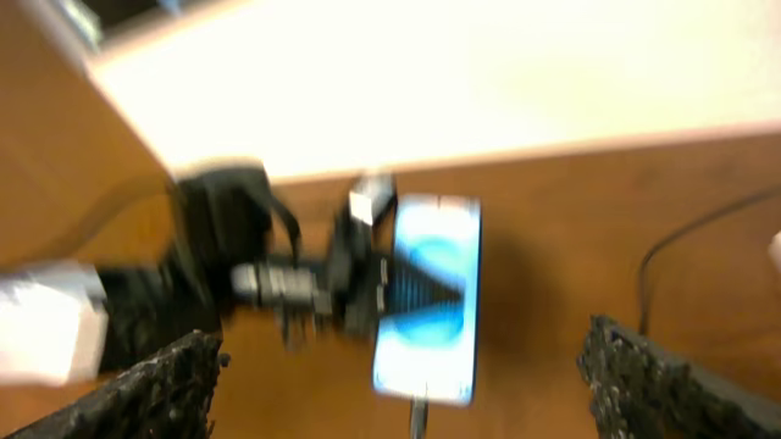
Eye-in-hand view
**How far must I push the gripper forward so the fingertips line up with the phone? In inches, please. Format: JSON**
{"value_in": 6.2}

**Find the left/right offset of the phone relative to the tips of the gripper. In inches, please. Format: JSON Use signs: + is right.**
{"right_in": 1.2}

